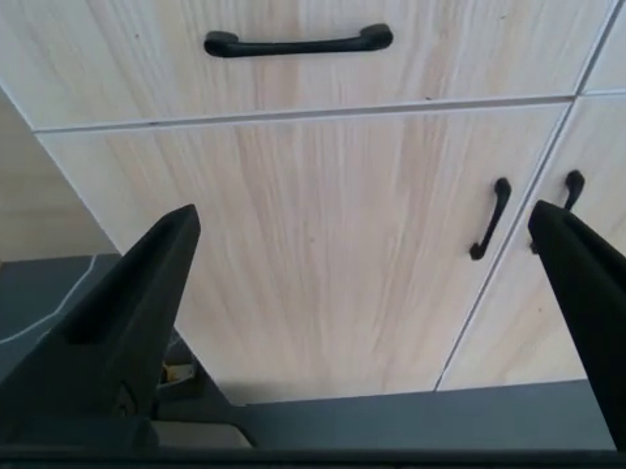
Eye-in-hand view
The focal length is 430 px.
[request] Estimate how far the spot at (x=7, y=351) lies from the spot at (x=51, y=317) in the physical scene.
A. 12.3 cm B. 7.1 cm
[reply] A. 12.3 cm
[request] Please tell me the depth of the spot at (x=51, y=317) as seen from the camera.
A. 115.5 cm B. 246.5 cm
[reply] A. 115.5 cm
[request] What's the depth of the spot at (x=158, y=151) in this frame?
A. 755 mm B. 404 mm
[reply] B. 404 mm
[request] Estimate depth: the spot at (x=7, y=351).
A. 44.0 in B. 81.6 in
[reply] A. 44.0 in
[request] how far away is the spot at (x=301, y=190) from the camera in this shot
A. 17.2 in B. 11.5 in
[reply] A. 17.2 in
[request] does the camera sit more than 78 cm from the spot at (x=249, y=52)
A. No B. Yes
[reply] A. No
